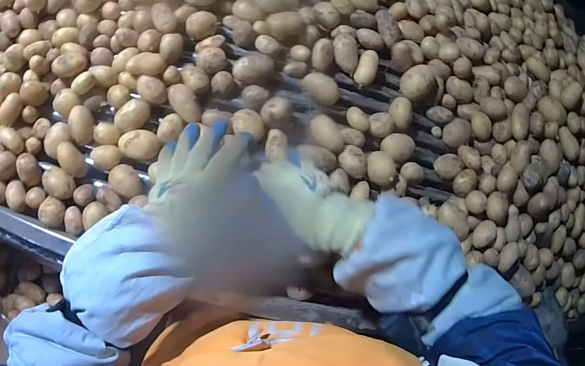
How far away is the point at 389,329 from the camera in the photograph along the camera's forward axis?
0.34 metres

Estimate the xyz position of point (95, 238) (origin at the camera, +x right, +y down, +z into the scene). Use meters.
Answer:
(-0.191, 0.060, 0.293)

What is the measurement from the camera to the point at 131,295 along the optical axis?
0.874 feet

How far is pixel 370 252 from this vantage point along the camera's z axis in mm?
325

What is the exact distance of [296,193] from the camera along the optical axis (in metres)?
0.36

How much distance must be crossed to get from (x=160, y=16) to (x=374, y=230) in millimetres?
436

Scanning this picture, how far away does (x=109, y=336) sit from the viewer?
0.26 m

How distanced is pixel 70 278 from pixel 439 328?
0.37 metres

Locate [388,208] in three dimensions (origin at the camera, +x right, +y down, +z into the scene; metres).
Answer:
(0.100, 0.027, 0.344)

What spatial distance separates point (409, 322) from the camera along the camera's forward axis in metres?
0.34

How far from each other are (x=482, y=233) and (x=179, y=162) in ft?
1.55

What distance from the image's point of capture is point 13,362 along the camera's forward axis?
0.21 meters

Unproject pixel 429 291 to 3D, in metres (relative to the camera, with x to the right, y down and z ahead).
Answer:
(0.145, 0.109, 0.317)

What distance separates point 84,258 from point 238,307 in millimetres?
222

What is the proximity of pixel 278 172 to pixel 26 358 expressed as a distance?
0.34 meters

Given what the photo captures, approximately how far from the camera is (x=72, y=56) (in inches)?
16.43

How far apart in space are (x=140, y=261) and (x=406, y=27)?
0.59 metres

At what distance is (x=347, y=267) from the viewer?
0.34m
